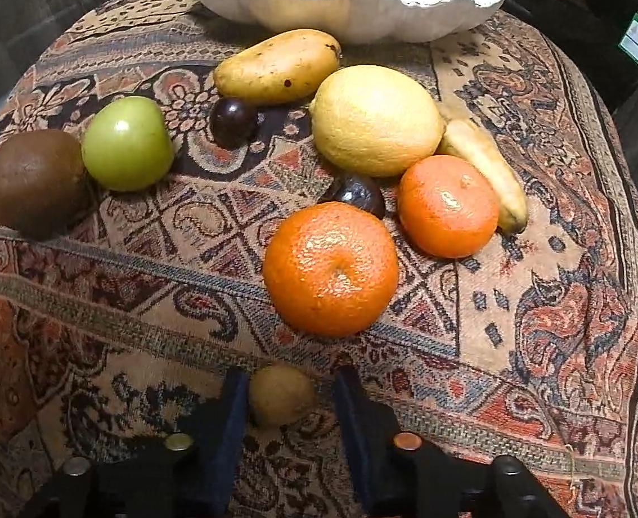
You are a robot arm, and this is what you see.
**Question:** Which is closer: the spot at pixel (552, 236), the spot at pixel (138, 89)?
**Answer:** The spot at pixel (552, 236).

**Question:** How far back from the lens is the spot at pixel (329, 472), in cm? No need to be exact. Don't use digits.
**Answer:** Eleven centimetres.

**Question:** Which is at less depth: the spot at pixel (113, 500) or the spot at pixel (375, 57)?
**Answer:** The spot at pixel (113, 500).

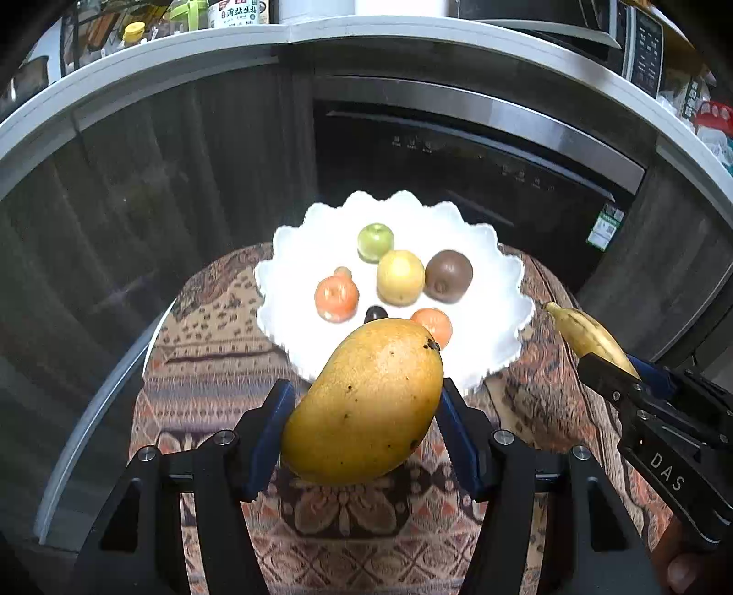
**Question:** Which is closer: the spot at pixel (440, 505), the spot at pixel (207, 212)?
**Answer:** The spot at pixel (440, 505).

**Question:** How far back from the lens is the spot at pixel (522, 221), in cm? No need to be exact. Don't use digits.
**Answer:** Forty-two centimetres.

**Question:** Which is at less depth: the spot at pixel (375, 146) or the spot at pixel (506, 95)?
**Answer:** The spot at pixel (506, 95).

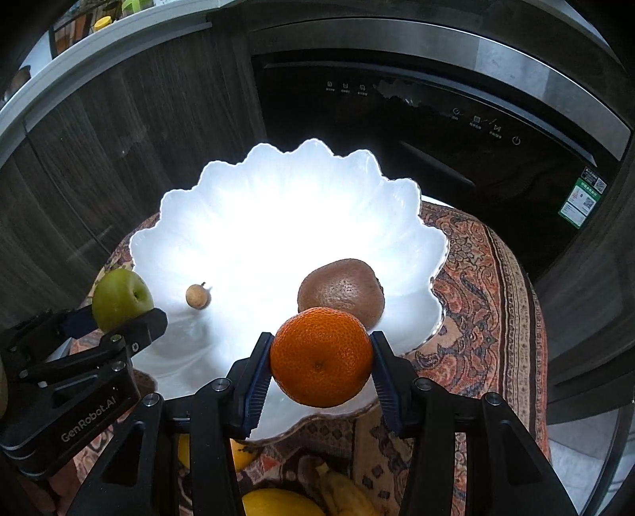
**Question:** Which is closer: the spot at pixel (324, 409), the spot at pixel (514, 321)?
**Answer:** The spot at pixel (324, 409).

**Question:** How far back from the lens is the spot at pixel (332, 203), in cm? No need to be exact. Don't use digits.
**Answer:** Twenty-five centimetres.

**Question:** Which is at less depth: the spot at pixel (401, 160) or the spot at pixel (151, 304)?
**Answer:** The spot at pixel (151, 304).

